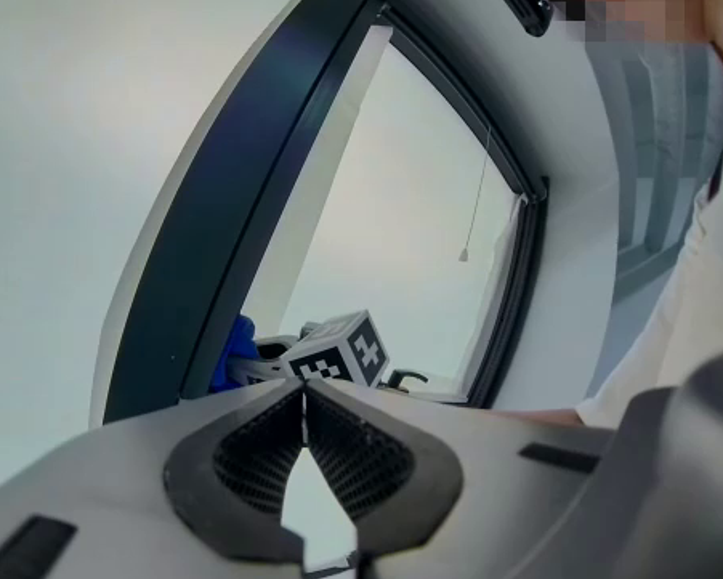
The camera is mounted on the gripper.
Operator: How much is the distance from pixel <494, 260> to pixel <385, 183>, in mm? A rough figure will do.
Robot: 520 millimeters
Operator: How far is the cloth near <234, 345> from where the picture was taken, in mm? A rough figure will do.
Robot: 276 millimeters
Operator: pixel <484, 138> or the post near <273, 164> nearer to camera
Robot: the post near <273, 164>
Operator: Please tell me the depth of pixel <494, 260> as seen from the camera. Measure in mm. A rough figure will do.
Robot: 779 millimeters
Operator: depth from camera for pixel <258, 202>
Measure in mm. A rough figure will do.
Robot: 243 millimeters
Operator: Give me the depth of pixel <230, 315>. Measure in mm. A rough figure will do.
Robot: 250 millimeters
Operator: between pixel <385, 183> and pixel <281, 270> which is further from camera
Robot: pixel <385, 183>
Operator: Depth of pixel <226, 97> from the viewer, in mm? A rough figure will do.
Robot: 177 millimeters
